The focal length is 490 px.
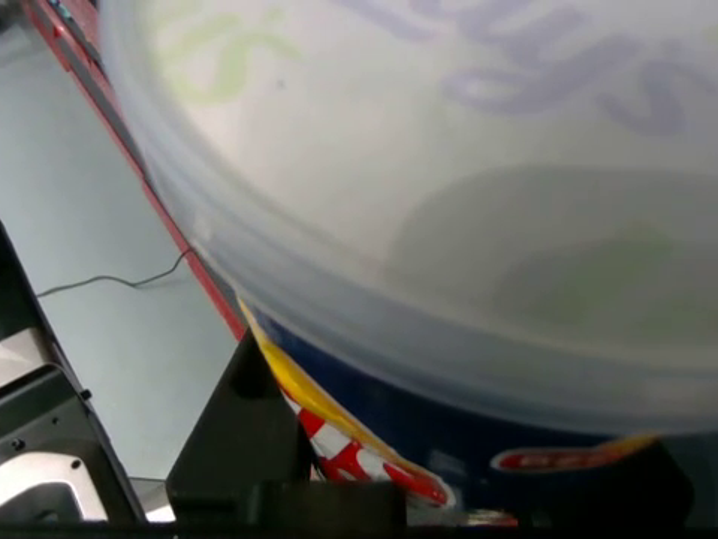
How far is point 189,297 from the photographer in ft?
4.434

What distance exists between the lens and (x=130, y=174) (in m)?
1.595

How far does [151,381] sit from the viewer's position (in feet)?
4.091

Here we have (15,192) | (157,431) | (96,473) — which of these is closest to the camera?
(96,473)

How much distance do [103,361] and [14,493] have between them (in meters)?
0.978

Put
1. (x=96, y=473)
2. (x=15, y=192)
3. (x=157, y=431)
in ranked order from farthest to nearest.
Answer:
(x=15, y=192), (x=157, y=431), (x=96, y=473)

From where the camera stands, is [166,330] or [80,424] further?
[166,330]

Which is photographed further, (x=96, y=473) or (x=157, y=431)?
(x=157, y=431)

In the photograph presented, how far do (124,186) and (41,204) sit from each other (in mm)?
286

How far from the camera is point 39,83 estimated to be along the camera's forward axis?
191.6cm

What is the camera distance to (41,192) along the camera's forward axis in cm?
161.6

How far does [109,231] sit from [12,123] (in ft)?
2.460

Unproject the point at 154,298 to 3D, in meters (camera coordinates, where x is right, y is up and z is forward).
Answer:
(-0.571, -0.082, 1.371)

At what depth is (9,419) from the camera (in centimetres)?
43.3

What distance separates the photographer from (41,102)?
1.850 m

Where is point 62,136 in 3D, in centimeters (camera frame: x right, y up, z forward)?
(-105.7, 47.2, 173.7)

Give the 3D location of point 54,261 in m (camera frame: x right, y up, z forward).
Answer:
(-0.913, 0.025, 1.466)

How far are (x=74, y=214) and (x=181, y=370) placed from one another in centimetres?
69.2

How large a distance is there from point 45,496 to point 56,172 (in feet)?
5.096

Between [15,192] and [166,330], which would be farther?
[15,192]

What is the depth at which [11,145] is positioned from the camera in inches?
69.03

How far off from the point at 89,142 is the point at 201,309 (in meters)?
0.840

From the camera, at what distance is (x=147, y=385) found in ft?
4.076
